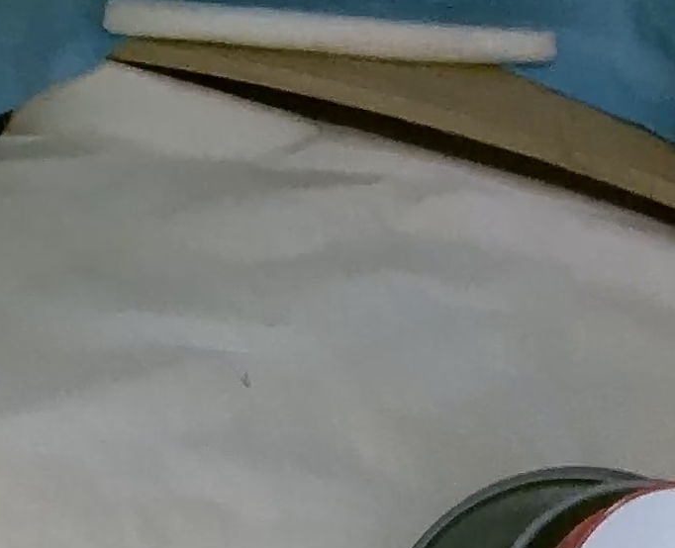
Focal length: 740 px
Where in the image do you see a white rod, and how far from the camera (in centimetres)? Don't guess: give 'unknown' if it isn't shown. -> x=331, y=35, 35.9 centimetres
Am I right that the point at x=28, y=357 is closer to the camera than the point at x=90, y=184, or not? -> yep
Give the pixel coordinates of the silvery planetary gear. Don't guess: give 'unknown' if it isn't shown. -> unknown
